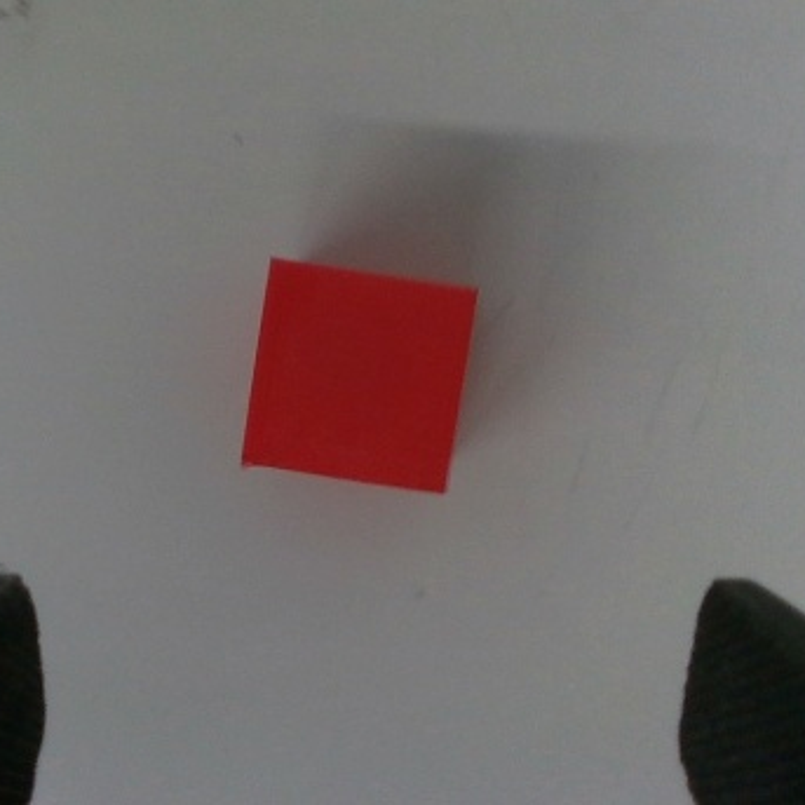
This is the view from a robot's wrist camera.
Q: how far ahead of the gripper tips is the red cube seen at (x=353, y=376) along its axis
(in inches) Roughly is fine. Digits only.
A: 5
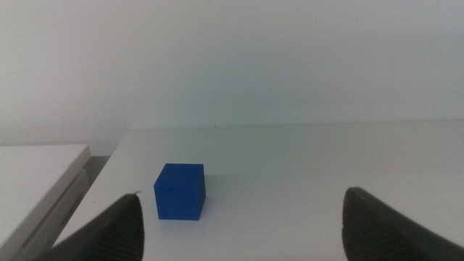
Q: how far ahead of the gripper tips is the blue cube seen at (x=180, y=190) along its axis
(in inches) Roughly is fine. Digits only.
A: 9
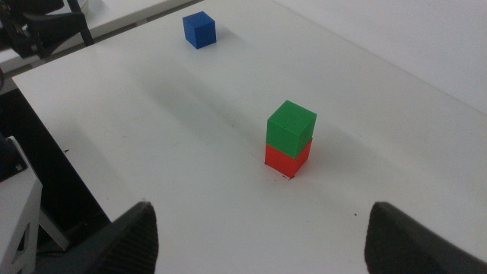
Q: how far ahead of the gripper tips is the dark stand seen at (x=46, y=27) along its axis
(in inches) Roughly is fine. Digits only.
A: 12
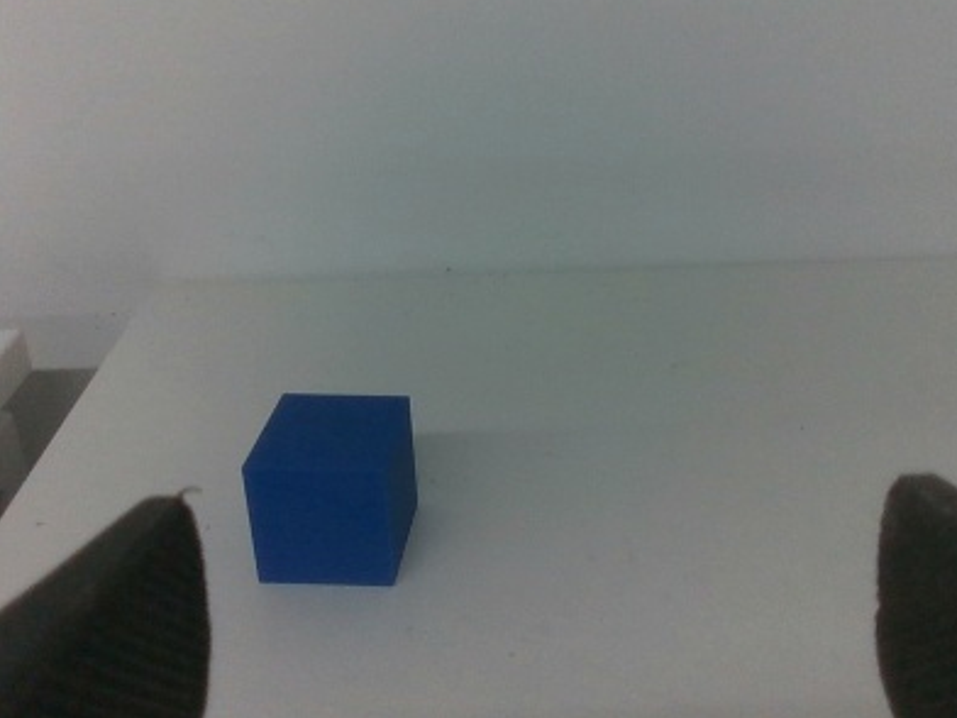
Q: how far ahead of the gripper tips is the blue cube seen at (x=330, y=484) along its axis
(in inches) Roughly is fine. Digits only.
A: 9
